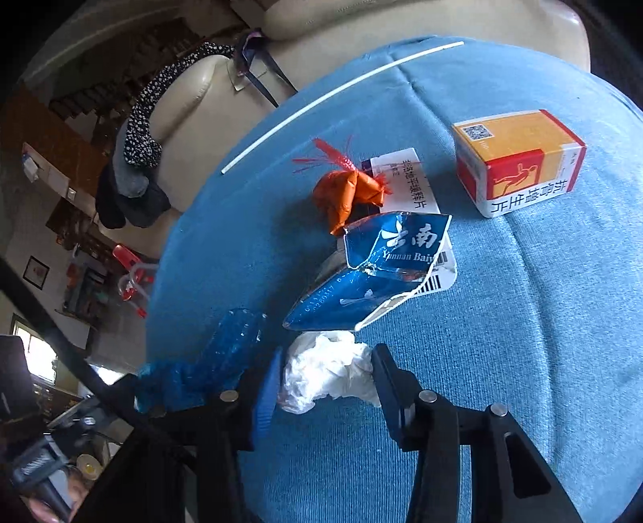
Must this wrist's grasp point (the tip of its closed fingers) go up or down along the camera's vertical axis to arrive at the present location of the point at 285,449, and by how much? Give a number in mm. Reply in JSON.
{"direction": "down", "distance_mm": 64}

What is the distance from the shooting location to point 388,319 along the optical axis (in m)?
0.13

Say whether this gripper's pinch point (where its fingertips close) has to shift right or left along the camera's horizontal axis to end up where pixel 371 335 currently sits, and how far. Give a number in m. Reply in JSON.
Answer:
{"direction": "right", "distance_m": 0.024}

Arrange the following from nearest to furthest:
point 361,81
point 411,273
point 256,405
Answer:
point 256,405 → point 411,273 → point 361,81

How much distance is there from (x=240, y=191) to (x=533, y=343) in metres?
0.33

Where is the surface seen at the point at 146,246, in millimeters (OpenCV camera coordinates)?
(-1185, -238, 1312)

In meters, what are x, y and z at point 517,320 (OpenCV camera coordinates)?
(0.097, 0.019, 0.097)

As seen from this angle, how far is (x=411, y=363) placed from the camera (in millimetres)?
116

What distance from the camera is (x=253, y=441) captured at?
0.206 feet

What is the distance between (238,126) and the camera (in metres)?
0.59

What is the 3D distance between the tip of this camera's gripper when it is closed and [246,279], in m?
0.11

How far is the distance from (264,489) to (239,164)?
0.41 m

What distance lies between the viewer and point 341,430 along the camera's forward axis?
0.12 meters

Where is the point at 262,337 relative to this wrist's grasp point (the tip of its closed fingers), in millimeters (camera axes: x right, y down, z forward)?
(-46, 2, 41)

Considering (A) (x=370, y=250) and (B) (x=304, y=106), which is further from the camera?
(B) (x=304, y=106)

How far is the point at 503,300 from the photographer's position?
104 millimetres

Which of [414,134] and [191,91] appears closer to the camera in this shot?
[414,134]

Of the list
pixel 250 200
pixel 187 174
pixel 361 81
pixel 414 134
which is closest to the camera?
pixel 414 134

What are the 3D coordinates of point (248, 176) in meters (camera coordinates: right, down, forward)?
(-0.105, -0.145, 0.305)

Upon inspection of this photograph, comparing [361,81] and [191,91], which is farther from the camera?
[191,91]

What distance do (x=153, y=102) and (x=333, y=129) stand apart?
0.69 meters

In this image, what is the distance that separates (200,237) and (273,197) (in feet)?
0.42

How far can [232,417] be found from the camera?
6.8 cm

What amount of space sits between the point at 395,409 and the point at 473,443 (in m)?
0.03

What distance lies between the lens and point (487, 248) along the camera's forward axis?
0.12m

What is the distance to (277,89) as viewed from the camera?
48.3cm

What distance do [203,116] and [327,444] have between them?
80.3cm
